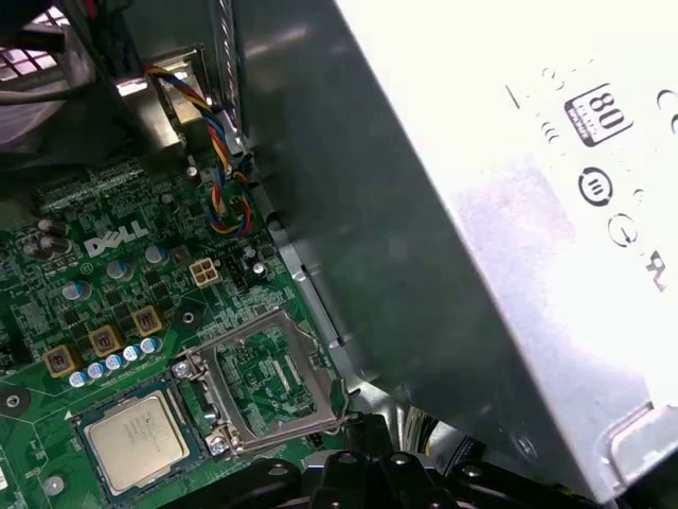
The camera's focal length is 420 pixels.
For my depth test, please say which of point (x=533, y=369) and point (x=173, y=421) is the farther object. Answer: It would be point (x=173, y=421).
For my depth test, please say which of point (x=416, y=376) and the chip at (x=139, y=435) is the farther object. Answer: It would be the chip at (x=139, y=435).
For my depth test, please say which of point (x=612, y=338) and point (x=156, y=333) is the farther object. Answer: It would be point (x=156, y=333).
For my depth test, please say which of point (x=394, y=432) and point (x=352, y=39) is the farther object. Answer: It would be point (x=394, y=432).
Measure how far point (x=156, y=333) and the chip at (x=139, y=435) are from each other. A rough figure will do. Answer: About 0.04 m apart.
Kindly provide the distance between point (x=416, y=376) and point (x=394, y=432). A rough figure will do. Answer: I get 0.10 m.
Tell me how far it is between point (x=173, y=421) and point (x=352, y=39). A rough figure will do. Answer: ~0.17 m
